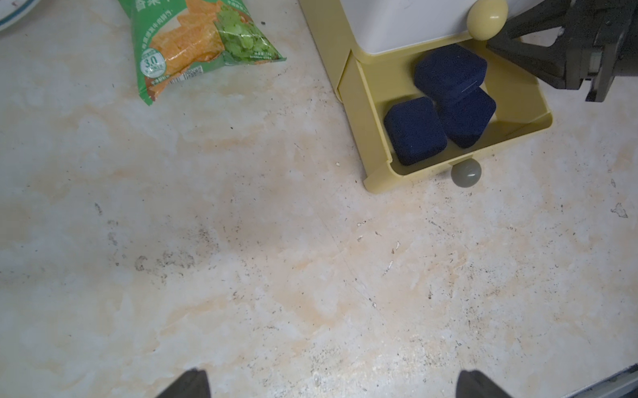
> Depth estimate for the surface at x=165, y=223, please. A rough figure will do. Tell me briefly.
243 mm from the camera.
> Quick one: the surface at x=566, y=266 or the surface at x=21, y=82, which is farther out from the camera? Tell me briefly.
That would be the surface at x=566, y=266.
> What's the distance from my viewpoint to the surface at x=537, y=22? A rough figure will do. Tell me briefly.
Around 242 mm.
> Work out how far the surface at x=379, y=240 is from the camera's viewpoint. A rough figure will do. Tell me briefly.
The surface at x=379, y=240 sits about 281 mm away.
> If you stretched a string from the surface at x=401, y=131 straight to the surface at x=120, y=7, how long would it be? A rough figure will do. Tell me briefly.
292 mm
> Compute the norm of the vector from the surface at x=537, y=22 to the surface at x=21, y=82. A rough figure will do. Tell me briefly.
Roughly 443 mm in a straight line.
> How far is the surface at x=566, y=266 away from the surface at x=165, y=223? A rough figure will do. Tell me briefly.
approx 457 mm
